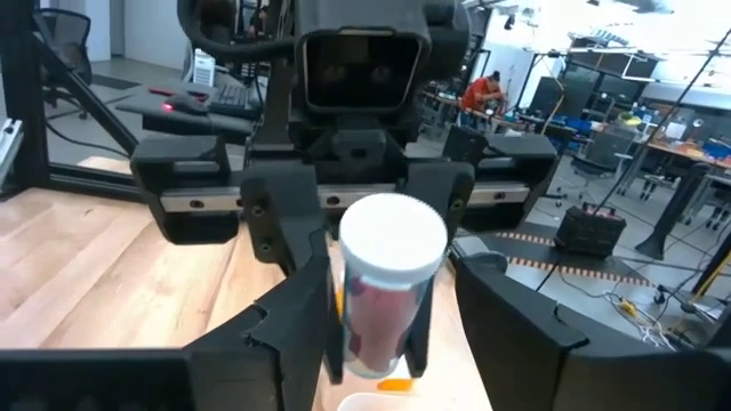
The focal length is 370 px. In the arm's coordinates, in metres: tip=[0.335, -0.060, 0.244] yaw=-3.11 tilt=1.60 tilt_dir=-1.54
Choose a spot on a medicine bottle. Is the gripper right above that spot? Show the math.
Medicine bottle: pixel (392, 226)
Spot straight below the gripper: (372, 350)
Offset right in the image ≈ -0.007 m (measured parallel to the ground, though from here the point appears right of the landing spot)
Offset up in the image ≈ -0.012 m (measured parallel to the ground, though from here the point appears above the landing spot)
Image right, in the arm's axes = (cos(yaw), sin(yaw)) = (cos(-3.11), sin(-3.11)) = (-1.000, -0.032)
Image up, in the arm's axes = (-sin(yaw), cos(yaw)) = (0.032, -1.000)
Move = offset right · image right + offset up · image up = -0.007 · (-1.000, -0.032) + (-0.012) · (0.032, -1.000) = (0.007, 0.012) m
New position = tip + move = (0.335, -0.060) + (0.007, 0.012) = (0.342, -0.048) m
Distance to move = √(0.007² + 0.012²) = 0.014 m
Lined up (within 0.02 m)? 0.014 < 0.02, so yes
